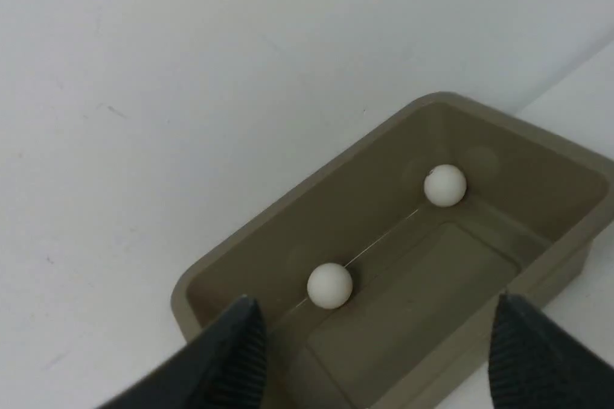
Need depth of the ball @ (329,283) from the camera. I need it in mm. 473 mm
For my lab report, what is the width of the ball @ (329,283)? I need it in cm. 3.9 cm
